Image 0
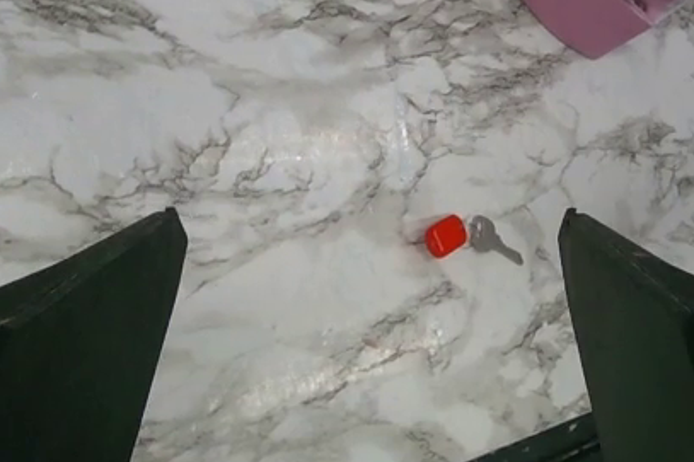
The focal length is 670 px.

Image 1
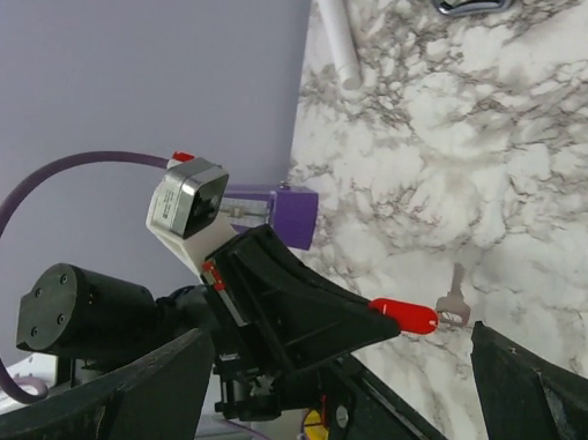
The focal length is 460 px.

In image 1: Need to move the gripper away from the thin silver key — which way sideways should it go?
Left.

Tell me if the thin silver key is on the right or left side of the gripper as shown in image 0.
Right.

